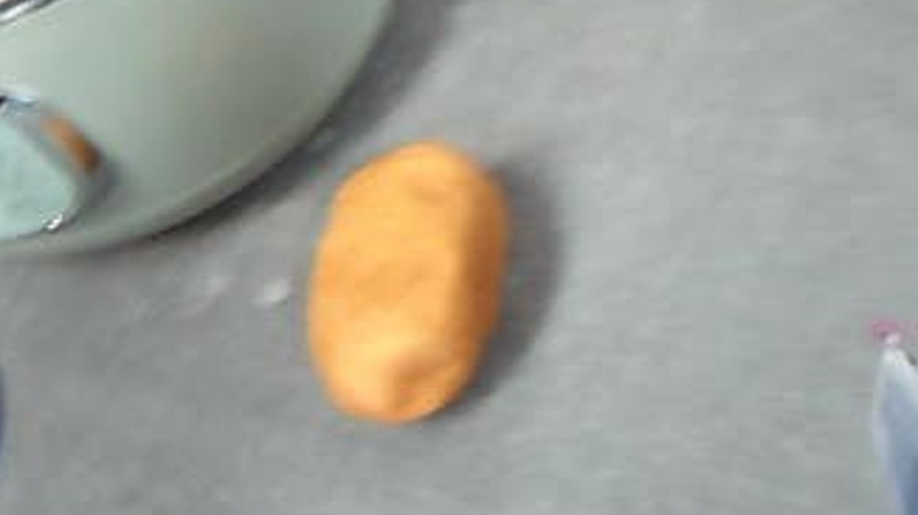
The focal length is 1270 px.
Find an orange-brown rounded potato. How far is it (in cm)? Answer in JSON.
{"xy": [409, 260], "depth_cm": 37.7}
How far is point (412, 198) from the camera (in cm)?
38.9
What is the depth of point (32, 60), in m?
0.375
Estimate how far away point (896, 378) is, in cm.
13.9
